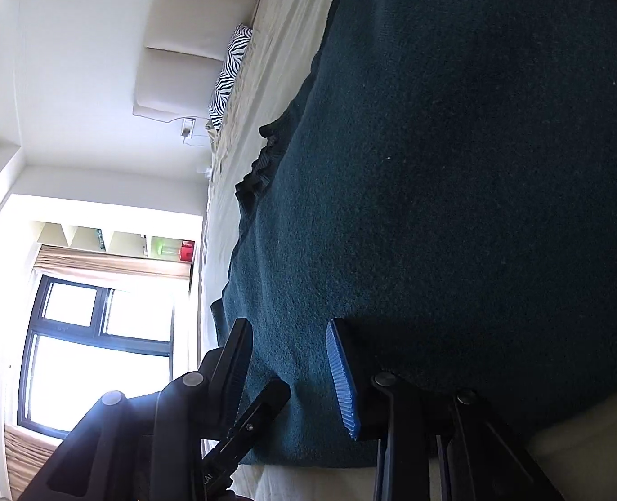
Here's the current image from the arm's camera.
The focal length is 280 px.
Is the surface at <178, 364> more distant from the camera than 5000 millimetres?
no

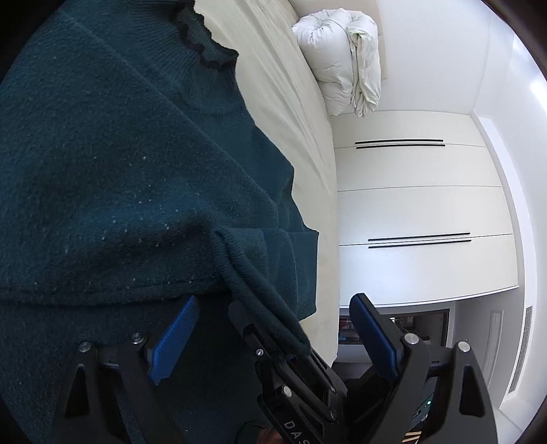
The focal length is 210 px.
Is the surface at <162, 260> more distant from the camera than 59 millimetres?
yes

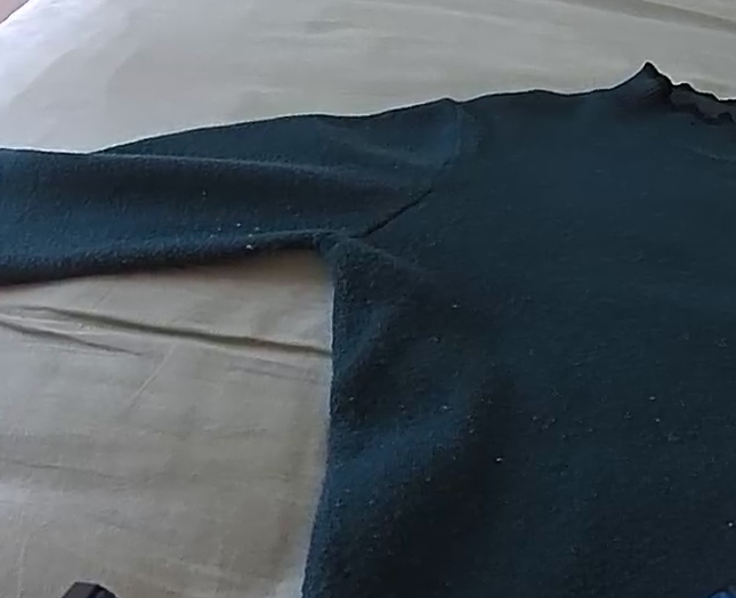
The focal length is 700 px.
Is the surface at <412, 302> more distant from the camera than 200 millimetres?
yes

